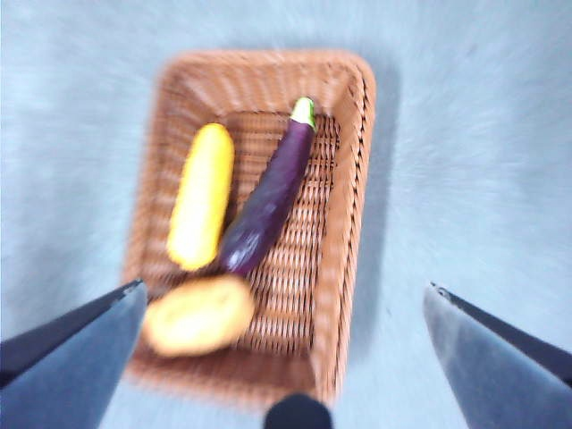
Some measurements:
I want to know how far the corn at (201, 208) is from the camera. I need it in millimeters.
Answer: Approx. 344 millimeters
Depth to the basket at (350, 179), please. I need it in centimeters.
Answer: Approx. 31.1 centimeters
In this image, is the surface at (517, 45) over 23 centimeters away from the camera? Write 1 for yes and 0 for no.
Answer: 1
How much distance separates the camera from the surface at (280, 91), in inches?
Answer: Approx. 14.3 inches
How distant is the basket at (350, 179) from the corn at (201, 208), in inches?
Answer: Approx. 5.1 inches
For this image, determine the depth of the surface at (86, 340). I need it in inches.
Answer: Approx. 3.0 inches
